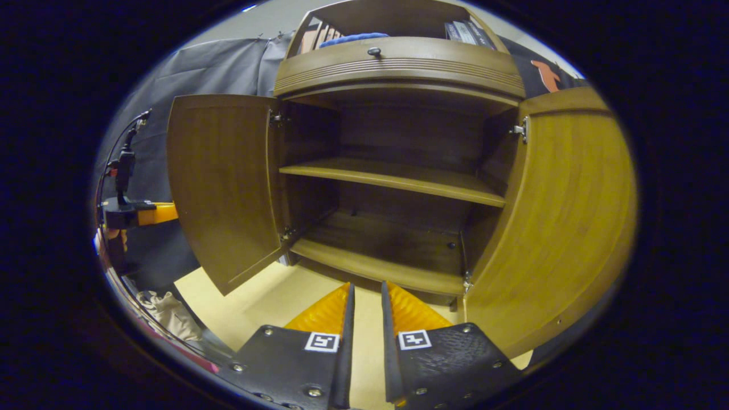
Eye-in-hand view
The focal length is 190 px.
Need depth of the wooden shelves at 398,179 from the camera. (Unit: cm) 36.4 cm
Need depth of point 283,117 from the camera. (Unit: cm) 36.4 cm
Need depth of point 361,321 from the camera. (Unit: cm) 44.3 cm
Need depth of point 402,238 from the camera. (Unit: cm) 67.7 cm
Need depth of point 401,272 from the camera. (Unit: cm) 50.8 cm
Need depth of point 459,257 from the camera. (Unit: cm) 56.9 cm
